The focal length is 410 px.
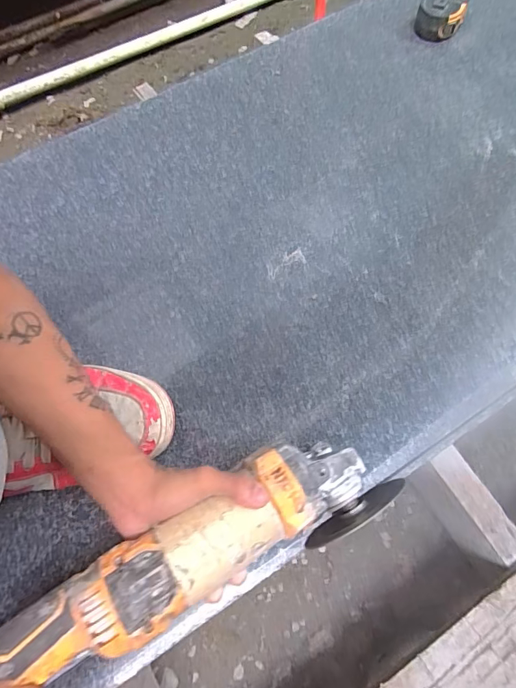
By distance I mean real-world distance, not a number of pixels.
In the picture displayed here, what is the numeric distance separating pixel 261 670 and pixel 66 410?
41.5 cm

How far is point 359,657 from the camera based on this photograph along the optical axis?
51.6 cm

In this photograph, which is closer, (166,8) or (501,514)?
(501,514)

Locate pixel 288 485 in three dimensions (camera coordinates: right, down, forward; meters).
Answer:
(0.024, 0.112, 0.335)

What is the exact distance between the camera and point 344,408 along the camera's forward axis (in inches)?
17.38

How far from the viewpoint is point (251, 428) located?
1.448 ft

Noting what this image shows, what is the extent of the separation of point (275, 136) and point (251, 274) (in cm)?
23.4

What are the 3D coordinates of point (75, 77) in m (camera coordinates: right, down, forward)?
(-0.385, -0.564, 0.842)

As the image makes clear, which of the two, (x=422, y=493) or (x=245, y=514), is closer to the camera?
(x=245, y=514)

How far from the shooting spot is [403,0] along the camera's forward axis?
68.3 cm

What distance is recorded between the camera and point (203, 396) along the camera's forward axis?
455 millimetres

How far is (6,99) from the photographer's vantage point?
808 mm

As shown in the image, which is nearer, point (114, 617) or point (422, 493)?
point (114, 617)

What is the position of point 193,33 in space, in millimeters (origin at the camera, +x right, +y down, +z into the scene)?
(-142, -691, 878)

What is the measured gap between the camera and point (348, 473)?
1.180 ft

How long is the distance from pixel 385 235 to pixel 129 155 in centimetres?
38.1

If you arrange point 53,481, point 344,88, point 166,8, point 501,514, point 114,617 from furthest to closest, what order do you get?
point 166,8 > point 344,88 > point 501,514 > point 53,481 > point 114,617

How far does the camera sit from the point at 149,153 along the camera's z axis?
58.1 cm

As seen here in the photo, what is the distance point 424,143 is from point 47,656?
0.677 metres

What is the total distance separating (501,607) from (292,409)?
0.266 metres

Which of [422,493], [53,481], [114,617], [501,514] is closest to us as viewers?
[114,617]

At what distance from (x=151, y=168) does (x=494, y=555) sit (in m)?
0.630

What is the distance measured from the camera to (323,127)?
58.9 cm
